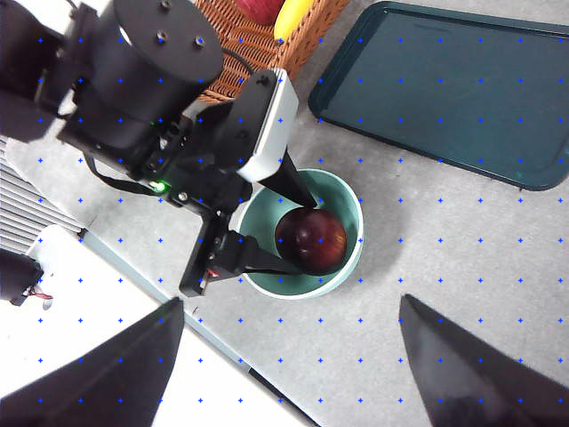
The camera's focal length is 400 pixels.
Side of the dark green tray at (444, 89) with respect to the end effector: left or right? right
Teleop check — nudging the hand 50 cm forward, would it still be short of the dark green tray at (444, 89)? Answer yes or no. No
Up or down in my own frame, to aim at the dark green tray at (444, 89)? up
